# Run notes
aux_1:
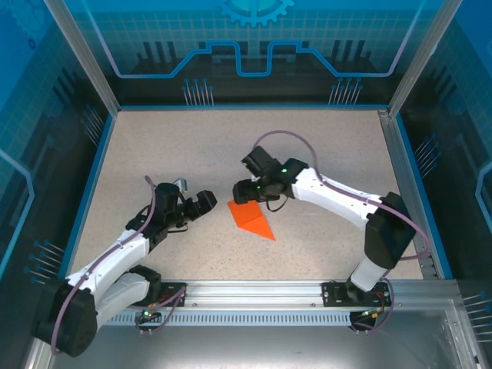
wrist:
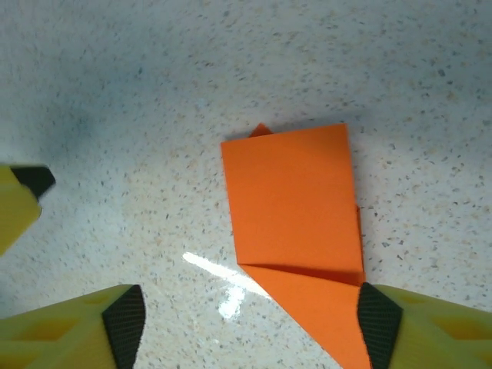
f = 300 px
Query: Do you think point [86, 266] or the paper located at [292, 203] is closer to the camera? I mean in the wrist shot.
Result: paper located at [292, 203]
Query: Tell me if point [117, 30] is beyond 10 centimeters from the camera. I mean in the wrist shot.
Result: yes
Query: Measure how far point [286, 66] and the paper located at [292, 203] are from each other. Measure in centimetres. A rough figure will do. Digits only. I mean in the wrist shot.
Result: 10
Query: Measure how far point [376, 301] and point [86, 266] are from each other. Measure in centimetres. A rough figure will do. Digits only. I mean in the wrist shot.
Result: 28
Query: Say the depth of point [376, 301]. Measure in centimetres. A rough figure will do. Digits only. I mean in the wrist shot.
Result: 8
